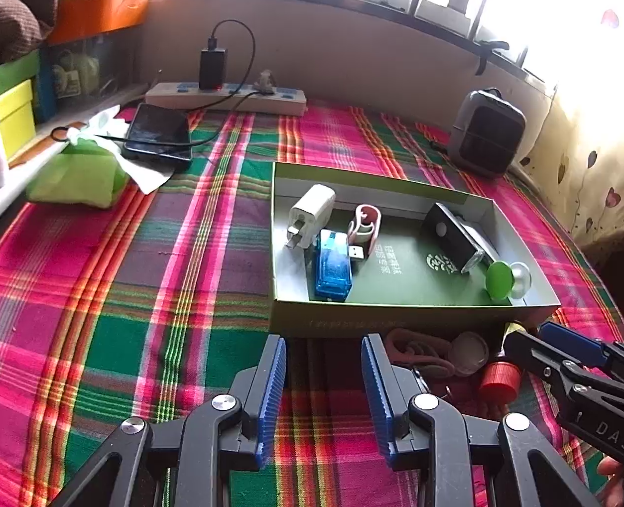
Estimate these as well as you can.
- point 363,113 distance from viewpoint: 20.8 in
- point 158,369 camera range: 5.7 in
- distance camera to point 386,189: 10.9 in
- camera range to point 377,81: 21.0 in
- point 246,15 z distance from camera: 17.5 in
- camera depth of point 93,258: 7.3 in
